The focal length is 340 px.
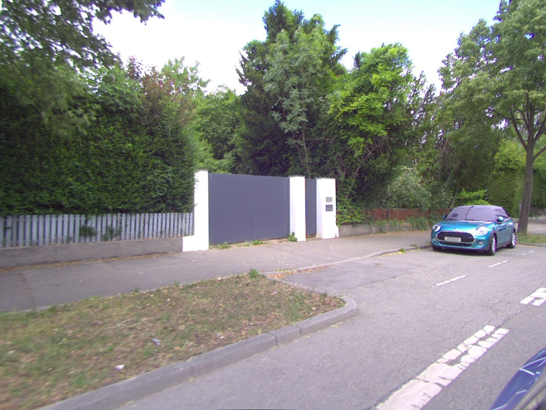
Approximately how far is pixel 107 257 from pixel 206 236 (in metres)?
2.54

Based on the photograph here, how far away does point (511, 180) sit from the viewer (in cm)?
2590

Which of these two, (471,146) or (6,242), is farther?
(471,146)

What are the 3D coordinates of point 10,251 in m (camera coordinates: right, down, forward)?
(-4.90, 0.84, 6.12)

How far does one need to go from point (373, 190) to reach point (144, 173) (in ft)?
36.1

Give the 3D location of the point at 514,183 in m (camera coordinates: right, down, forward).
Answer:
(17.77, -1.53, 25.79)

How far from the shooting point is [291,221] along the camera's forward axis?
11569mm

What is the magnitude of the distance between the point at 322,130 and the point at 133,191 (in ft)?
26.0

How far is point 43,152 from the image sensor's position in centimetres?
626

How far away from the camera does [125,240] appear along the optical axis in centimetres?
754

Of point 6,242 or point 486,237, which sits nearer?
point 6,242

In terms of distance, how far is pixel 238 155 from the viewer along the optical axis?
59.6 ft

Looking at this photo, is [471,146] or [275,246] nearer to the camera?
[275,246]

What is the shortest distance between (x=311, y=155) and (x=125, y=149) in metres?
8.17

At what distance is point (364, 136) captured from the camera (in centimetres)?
1295

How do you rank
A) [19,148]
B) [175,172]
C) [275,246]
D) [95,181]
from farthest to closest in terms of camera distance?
[275,246], [175,172], [95,181], [19,148]

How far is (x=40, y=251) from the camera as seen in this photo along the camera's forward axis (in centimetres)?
642

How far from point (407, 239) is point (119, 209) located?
984cm

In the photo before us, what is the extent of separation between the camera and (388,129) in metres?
12.5

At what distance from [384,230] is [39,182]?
13009 mm

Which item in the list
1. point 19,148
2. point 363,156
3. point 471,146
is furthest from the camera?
point 471,146

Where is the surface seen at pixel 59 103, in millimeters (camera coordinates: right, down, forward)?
(-3647, -1665, 5618)

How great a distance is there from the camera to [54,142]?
640 centimetres
